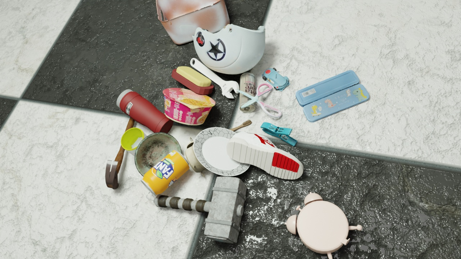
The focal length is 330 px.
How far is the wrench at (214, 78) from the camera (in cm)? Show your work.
Edge pixels: (190, 64), (238, 92)
Physical span parallel to the image plane ≈ 20.6 cm
Span in the image = √((238 - 190)² + (92 - 64)²) = 56 px
Depth = focal length · physical span / span in the image = 330 · 20.6 / 56 = 121.4 cm
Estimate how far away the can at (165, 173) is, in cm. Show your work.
Edge pixels: (147, 188), (183, 156)
Physical span parallel to the image plane ≈ 15.0 cm
Span in the image = √((183 - 147)² + (188 - 156)²) = 48 px
Depth = focal length · physical span / span in the image = 330 · 15.0 / 48 = 103.1 cm
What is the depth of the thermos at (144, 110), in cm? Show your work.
Edge pixels: (119, 94), (169, 130)
Physical span parallel to the image plane ≈ 21.9 cm
Span in the image = √((169 - 119)² + (130 - 94)²) = 62 px
Depth = focal length · physical span / span in the image = 330 · 21.9 / 62 = 116.6 cm
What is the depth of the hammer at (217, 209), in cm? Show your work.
Edge pixels: (153, 202), (244, 202)
Physical span parallel to the image plane ≈ 27.3 cm
Span in the image = 244 - 153 = 91 px
Depth = focal length · physical span / span in the image = 330 · 27.3 / 91 = 99.0 cm
